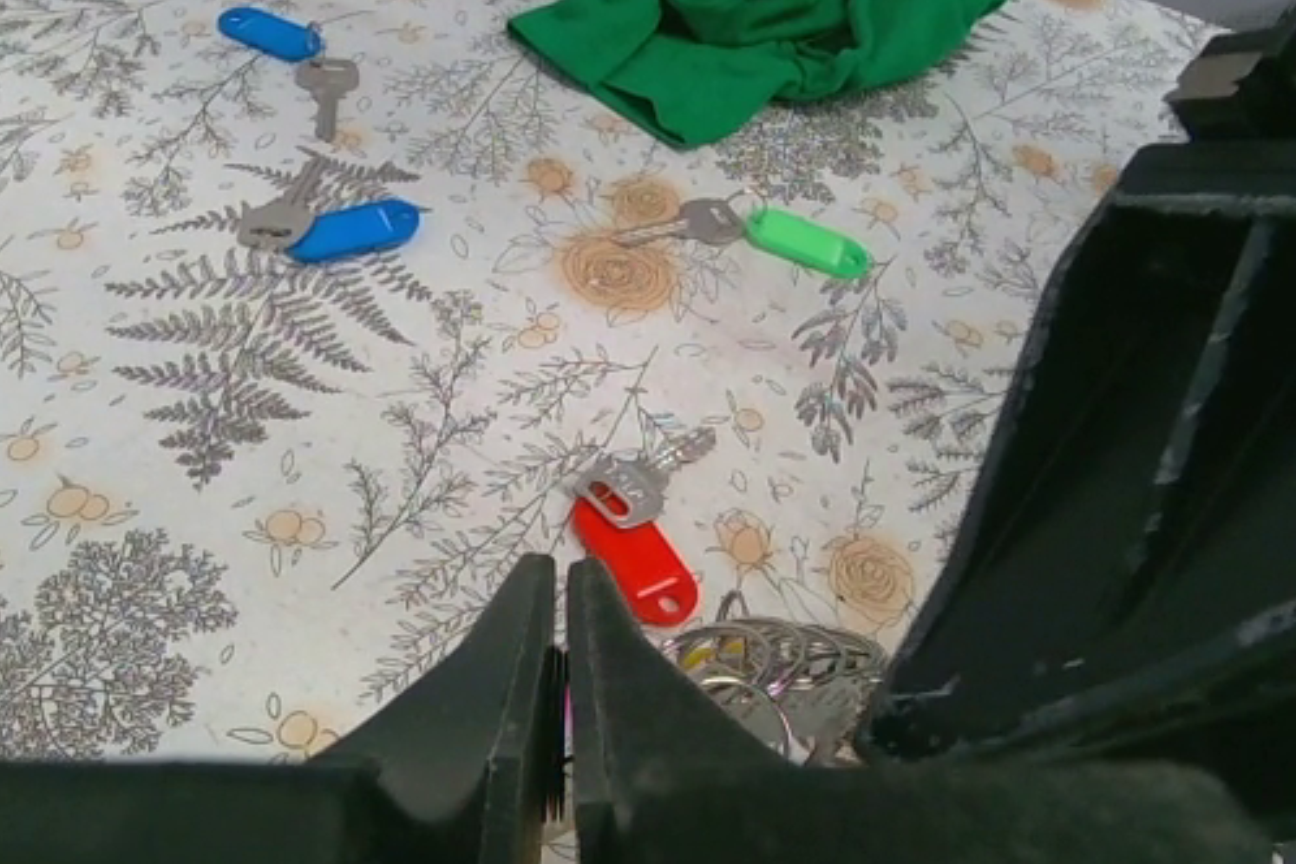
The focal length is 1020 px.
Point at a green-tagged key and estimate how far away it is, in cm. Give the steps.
Pixel: (779, 232)
Edge pixels: (751, 221), (867, 267)
Apparent span = √((867 − 751)² + (267 − 221)²) = 125 px
True span ≈ 4.7 cm
Depth = focal length × true span / apparent span = 1020 × 4.7 / 125 = 38.4 cm
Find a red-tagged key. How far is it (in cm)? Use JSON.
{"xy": [659, 589], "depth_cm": 28.4}
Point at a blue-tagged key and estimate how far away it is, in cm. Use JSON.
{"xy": [258, 29], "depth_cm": 41.8}
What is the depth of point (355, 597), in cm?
27.3
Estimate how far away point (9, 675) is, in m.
0.248
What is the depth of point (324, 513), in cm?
28.8
